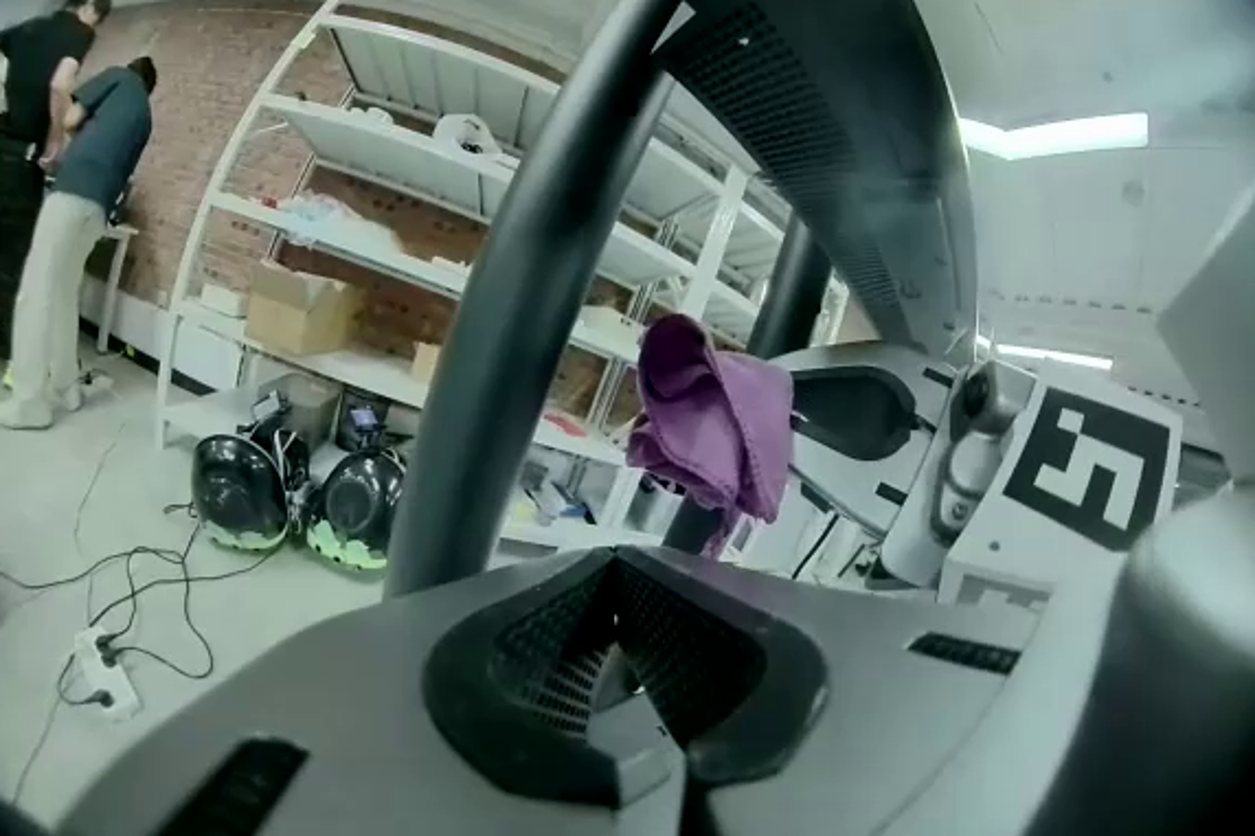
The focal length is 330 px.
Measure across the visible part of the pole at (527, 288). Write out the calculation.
Real size ~ 4.7 cm
Endpoints: (472, 267), (580, 309)
Size in pixels = sqrt((580 - 472)**2 + (309 - 267)**2) = 116 px
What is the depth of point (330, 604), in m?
0.693
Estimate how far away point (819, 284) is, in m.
0.233
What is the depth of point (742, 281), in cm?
208.9
